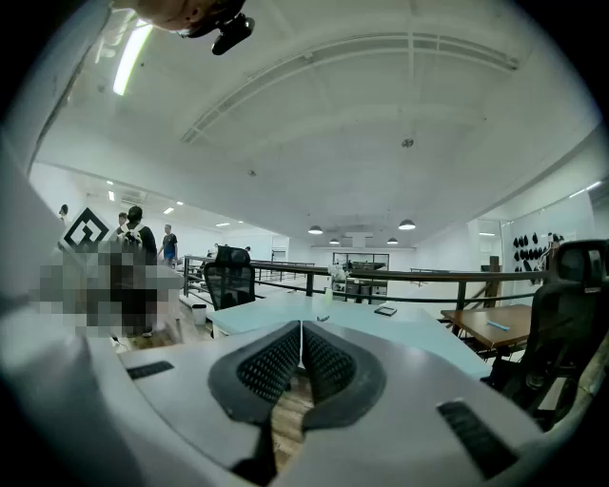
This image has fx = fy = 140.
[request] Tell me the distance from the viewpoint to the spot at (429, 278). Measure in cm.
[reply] 93.7cm
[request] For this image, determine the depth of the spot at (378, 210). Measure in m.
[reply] 4.932m
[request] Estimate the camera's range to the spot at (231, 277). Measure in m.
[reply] 1.159m
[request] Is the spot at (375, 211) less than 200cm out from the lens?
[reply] nope
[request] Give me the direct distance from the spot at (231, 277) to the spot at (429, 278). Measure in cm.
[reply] 165.8cm
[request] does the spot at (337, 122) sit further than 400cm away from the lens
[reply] nope
